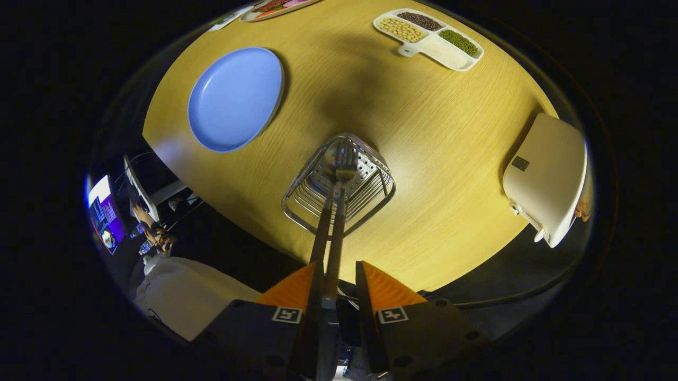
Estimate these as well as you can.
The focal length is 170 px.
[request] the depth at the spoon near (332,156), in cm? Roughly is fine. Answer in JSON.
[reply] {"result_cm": 23}
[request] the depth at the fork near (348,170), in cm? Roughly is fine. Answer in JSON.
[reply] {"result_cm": 22}
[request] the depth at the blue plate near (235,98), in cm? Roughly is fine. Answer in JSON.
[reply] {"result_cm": 19}
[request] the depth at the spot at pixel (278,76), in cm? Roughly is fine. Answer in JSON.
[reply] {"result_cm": 17}
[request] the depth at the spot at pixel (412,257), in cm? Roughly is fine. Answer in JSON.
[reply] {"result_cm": 30}
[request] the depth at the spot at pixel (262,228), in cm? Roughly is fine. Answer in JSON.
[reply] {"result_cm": 31}
